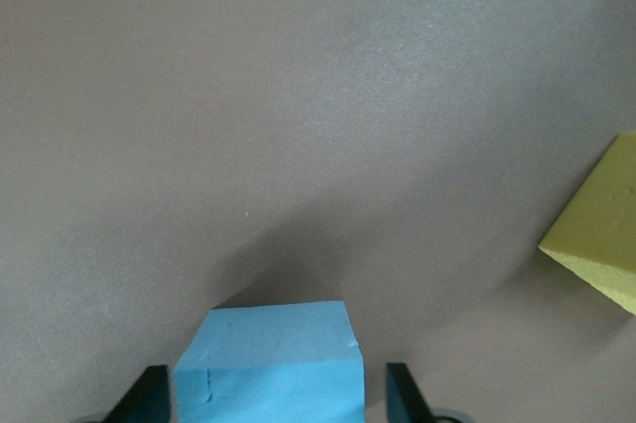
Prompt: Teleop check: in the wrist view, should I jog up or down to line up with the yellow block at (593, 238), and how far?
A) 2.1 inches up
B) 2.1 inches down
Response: A

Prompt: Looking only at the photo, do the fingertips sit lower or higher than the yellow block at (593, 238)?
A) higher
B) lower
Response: B

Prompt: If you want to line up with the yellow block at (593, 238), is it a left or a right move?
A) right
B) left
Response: A

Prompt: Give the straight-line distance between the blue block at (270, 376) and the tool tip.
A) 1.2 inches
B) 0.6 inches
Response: A

